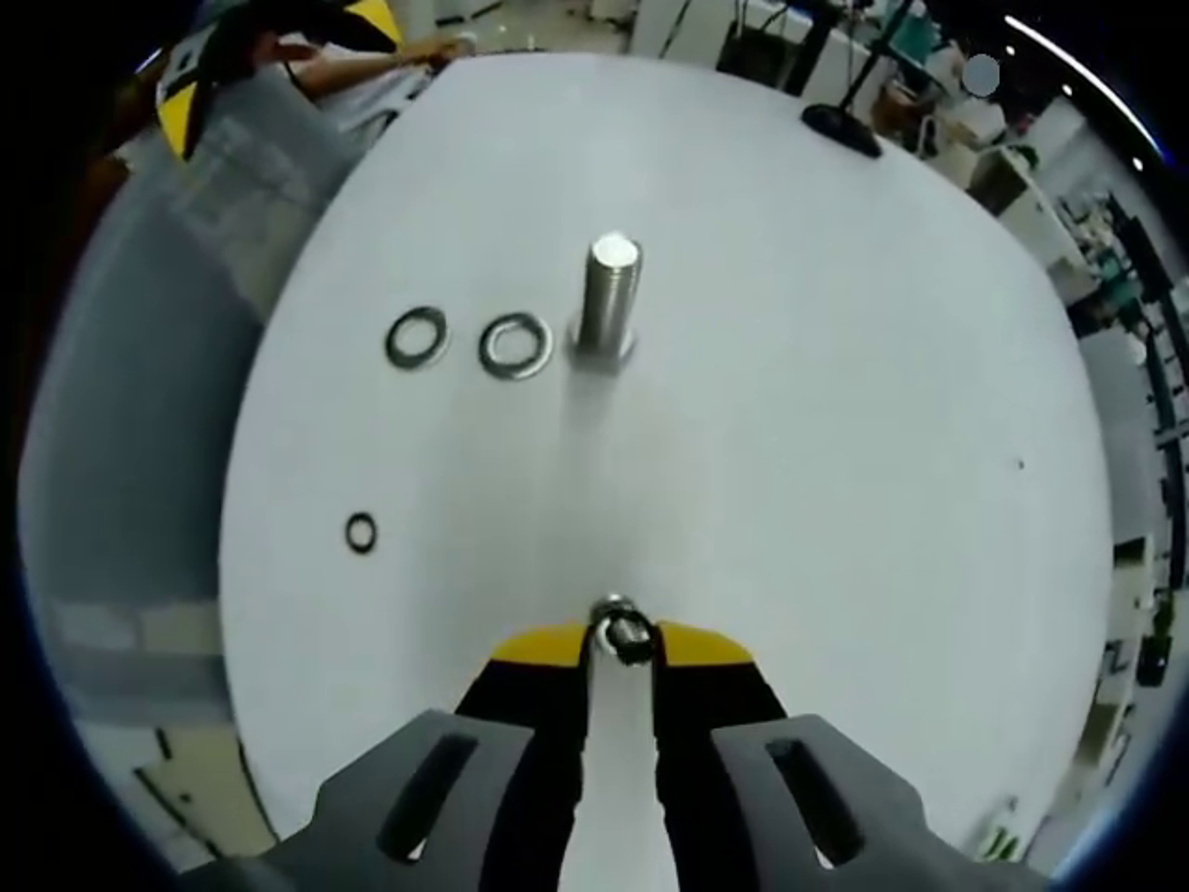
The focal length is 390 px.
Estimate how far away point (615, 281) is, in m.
0.121
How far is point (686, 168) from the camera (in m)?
0.222
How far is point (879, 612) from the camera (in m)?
0.158
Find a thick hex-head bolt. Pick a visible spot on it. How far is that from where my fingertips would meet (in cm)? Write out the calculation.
Where the fingertips would meet: at (621, 632), depth ≈ 12.5 cm
Thick hex-head bolt: at (608, 287), depth ≈ 12.4 cm
Forward = object depth - fingertip depth = 12.4 - 12.5 = -0.1 cm
Right of the fingertips ≈ -0.4 cm
Down from the fingertips ≈ -11.7 cm
Total distance = sqrt(forward^2 + right^2 + down^2) = sqrt((-0.1)^2 + (-0.4)^2 + (-11.7)^2) = 11.7 cm
